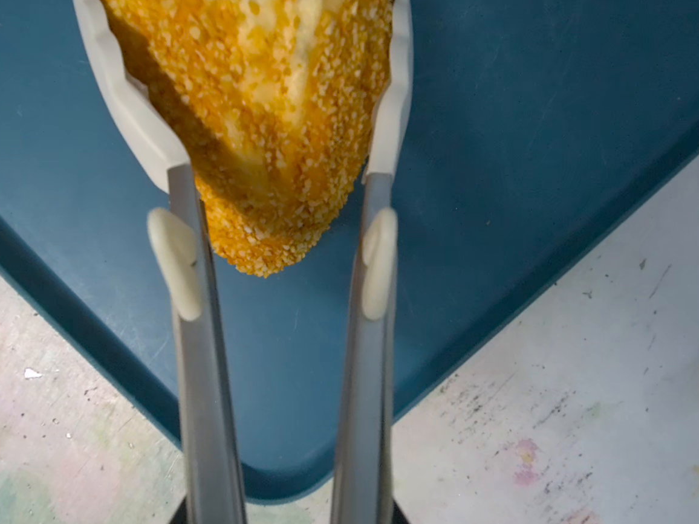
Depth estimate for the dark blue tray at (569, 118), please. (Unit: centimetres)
20.6
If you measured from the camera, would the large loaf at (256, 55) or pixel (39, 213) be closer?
large loaf at (256, 55)
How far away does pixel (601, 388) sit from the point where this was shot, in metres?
0.246
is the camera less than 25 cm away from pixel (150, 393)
Yes.
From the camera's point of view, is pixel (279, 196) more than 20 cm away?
No.
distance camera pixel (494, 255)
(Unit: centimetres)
20.7
